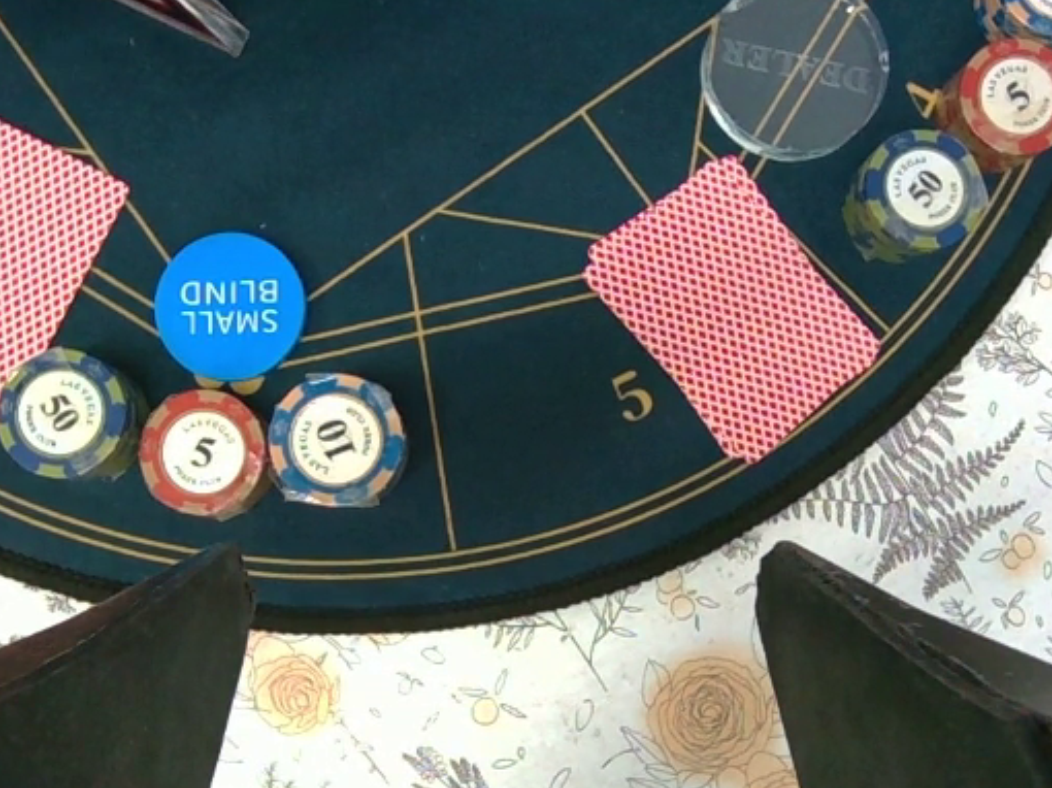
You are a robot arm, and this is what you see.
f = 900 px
What is the true length of the red-backed card at column 706, row 279, not its size in pixels?
Answer:
3.5 inches.
How far away does the blue SMALL BLIND disc sit from the point where this was shot?
Answer:
11.7 inches.
I need the width of the red-backed card at column 706, row 279.
Answer:
2.5 inches.
open gripper how much for the blue SMALL BLIND disc?
Answer:
2.0 inches.
How far into the scene is the red-backed card at column 706, row 279, counting from the camera?
Answer:
12.1 inches.
